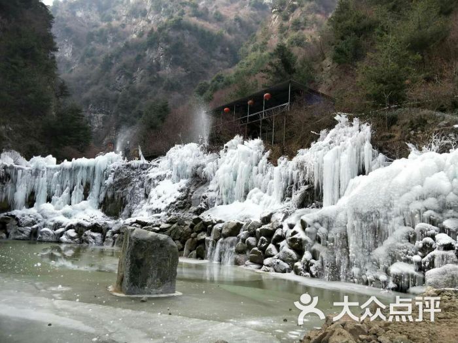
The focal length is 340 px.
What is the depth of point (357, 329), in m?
2.661
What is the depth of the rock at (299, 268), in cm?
825.4
